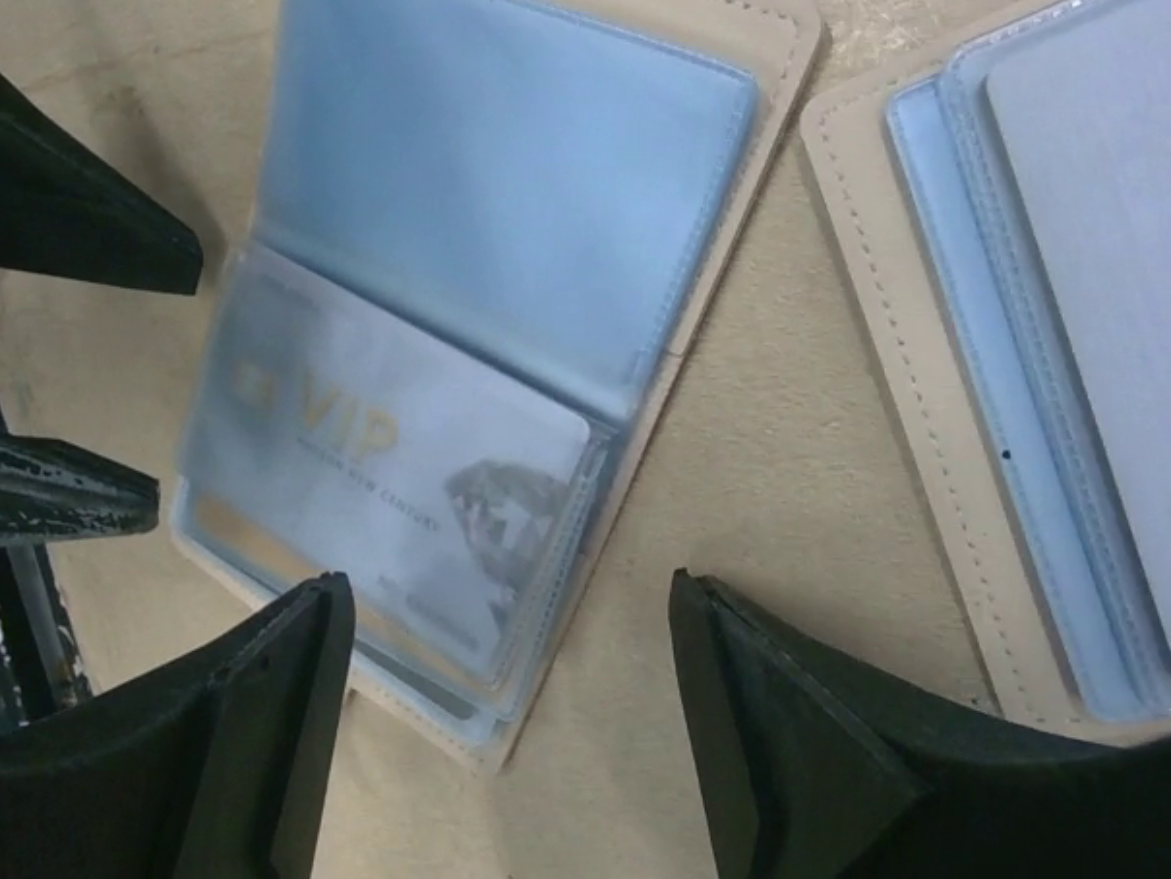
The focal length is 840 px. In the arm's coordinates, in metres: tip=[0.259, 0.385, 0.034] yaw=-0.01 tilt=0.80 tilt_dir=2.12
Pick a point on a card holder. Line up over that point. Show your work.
Card holder: at (527, 122)
Going straight down, the gripper lands at: (539, 612)
Error right in the image: about -0.001 m
Error up in the image: about 0.089 m
Image right, in the arm's axes = (cos(yaw), sin(yaw)) = (cos(-0.01), sin(-0.01)) = (1.000, -0.010)
Image up, in the arm's axes = (-sin(yaw), cos(yaw)) = (0.010, 1.000)
Move = error right * image right + error up * image up = -0.001 * (1.000, -0.010) + 0.089 * (0.010, 1.000) = (0.000, 0.089) m
Goal = tip + move = (0.259, 0.385) + (0.000, 0.089) = (0.259, 0.474) m
Length of the move = sqrt(0.000^2 + 0.089^2) = 0.089 m
Already lined up (within 0.02 m)? 0.089 >= 0.02, so no
